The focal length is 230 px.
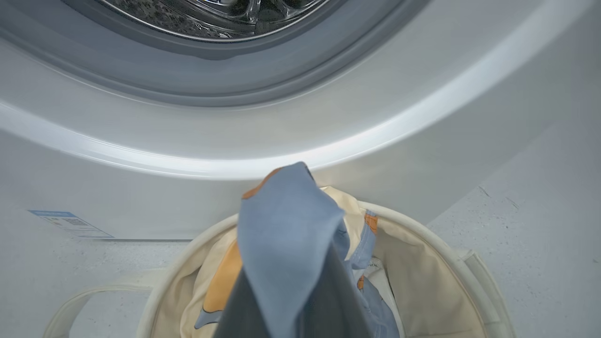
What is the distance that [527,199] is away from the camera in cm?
55.2

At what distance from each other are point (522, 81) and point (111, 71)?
0.304 m

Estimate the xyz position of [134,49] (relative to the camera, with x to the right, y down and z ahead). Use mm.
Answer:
(-136, -95, 184)

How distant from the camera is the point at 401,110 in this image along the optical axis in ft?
0.633

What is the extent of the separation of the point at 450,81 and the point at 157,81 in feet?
0.762

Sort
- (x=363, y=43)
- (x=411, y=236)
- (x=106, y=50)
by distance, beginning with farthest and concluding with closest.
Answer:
(x=411, y=236), (x=106, y=50), (x=363, y=43)

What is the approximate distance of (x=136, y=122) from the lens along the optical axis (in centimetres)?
20.0

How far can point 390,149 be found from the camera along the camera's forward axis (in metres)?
0.205

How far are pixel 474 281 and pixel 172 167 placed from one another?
1.020 ft

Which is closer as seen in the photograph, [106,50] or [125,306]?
[106,50]

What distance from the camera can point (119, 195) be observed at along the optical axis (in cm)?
26.7

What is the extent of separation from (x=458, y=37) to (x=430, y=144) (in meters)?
0.086

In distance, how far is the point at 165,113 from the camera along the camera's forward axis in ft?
0.634

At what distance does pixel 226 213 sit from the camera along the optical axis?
1.004 feet

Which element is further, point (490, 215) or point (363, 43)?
point (490, 215)

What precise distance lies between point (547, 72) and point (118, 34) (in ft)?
1.054

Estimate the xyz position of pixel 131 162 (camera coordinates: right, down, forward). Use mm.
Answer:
(-171, -2, 232)

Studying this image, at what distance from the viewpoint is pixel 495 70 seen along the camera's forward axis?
15.0 cm

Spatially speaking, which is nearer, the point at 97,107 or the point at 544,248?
the point at 97,107

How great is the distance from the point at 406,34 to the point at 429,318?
27.1 centimetres

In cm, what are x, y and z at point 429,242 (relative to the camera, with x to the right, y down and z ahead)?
(12.6, 7.6, 22.1)

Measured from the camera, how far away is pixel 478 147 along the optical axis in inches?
8.12

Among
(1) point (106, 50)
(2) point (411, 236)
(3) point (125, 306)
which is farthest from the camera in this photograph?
(3) point (125, 306)
